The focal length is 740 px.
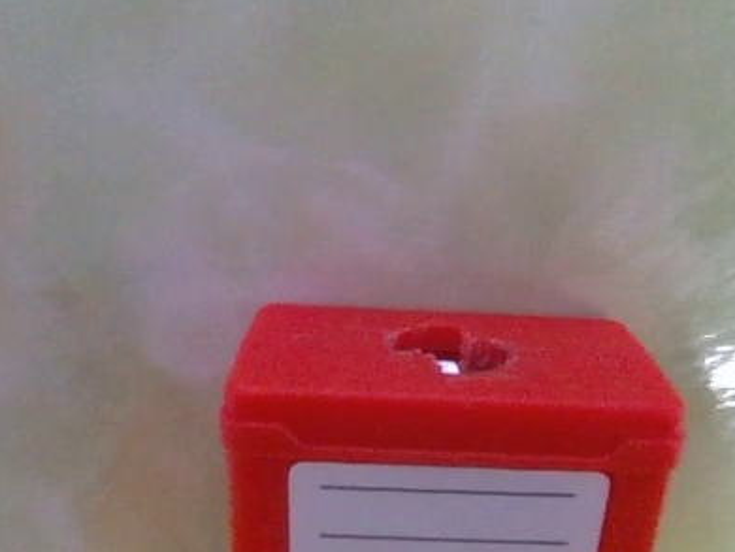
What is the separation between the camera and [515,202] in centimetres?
7.3

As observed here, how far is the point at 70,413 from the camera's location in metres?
0.082

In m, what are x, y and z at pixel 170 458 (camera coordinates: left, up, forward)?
(0.022, -0.021, 0.083)

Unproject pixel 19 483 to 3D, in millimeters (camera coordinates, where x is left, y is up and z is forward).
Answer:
(40, -24, 85)

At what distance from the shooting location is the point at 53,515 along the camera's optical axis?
8.6 centimetres

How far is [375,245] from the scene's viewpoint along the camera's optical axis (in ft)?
0.245

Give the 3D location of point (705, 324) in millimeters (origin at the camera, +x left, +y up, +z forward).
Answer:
(-35, -5, 76)

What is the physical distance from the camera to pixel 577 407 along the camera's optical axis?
0.058 metres

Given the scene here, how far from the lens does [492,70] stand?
0.227ft

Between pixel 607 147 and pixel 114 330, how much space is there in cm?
5.3

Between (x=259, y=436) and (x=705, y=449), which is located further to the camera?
(x=705, y=449)

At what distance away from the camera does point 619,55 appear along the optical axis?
68mm

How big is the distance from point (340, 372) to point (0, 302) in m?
0.039

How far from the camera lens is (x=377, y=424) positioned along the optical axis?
59mm

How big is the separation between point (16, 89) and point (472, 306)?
4.8 cm

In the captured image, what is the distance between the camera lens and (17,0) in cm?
6.8

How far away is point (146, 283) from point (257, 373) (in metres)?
0.022

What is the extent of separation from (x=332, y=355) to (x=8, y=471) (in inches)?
1.79
